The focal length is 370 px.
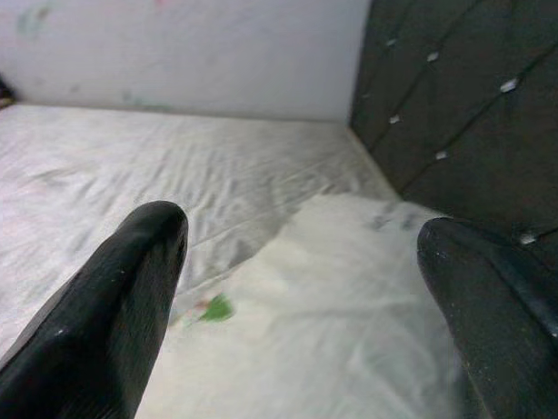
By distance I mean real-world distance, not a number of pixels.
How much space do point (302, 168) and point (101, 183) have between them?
21.55 inches

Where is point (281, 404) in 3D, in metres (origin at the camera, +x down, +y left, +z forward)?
(0.178, -0.002, 0.338)

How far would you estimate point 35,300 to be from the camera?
23.75 inches

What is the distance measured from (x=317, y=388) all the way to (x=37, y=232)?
0.671 meters

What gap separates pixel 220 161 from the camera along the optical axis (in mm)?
1095

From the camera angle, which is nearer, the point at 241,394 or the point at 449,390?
the point at 241,394

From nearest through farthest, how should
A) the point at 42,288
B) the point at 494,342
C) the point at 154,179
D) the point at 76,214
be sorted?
1. the point at 494,342
2. the point at 42,288
3. the point at 76,214
4. the point at 154,179

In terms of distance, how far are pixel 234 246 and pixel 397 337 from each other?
432 mm

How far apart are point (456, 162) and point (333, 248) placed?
38.6cm

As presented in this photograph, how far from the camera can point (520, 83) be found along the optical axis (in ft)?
1.869

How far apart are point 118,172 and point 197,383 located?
0.756m

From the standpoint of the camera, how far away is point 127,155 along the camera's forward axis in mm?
1068

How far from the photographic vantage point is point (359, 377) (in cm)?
35.7

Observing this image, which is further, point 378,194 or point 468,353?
point 378,194

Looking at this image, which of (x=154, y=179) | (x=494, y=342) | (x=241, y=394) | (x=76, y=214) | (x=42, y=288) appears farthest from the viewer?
(x=154, y=179)

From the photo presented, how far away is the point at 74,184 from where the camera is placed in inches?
35.70

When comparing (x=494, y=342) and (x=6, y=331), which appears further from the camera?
(x=6, y=331)

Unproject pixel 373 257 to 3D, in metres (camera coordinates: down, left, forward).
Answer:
(0.064, -0.126, 0.495)

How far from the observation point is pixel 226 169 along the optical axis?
1.052 meters

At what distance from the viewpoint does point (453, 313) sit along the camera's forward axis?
85mm

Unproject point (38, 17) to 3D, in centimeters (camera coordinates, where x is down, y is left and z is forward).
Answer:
(-64.8, 81.2, 124.1)

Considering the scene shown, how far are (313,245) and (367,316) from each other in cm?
13.6

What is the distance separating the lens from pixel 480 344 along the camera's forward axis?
0.244ft
